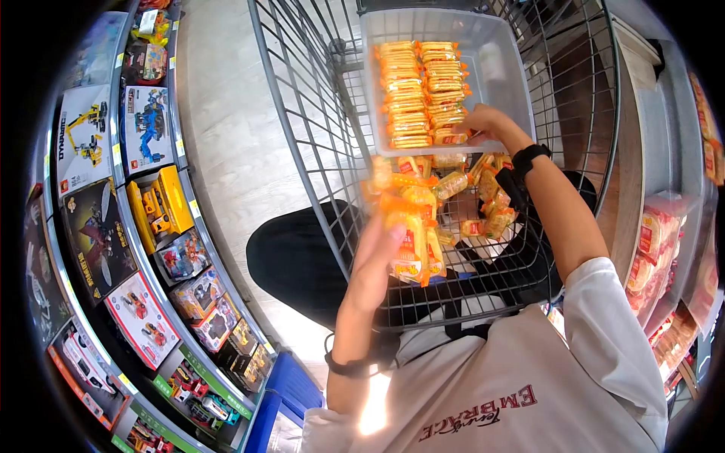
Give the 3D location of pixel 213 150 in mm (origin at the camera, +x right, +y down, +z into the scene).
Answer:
(-835, -438, 892)

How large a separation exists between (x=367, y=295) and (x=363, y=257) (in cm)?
3.8

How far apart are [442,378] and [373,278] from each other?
8.51 inches

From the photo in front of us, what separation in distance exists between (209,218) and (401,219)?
1263mm

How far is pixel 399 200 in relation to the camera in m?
0.226

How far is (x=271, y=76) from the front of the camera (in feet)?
0.492

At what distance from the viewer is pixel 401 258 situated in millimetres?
237

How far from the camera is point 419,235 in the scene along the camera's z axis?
22.0 cm

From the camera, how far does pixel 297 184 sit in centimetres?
98.9

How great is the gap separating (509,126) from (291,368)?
164.5cm

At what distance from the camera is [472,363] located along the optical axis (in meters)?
0.288

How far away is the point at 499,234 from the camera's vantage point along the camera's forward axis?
48.0 centimetres

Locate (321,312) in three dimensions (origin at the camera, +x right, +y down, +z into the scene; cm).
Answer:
(-9.4, 12.0, 35.4)

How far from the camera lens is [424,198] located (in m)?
0.245

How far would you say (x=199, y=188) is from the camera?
984mm

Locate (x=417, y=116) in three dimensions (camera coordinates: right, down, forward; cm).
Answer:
(7.8, -25.0, 43.4)
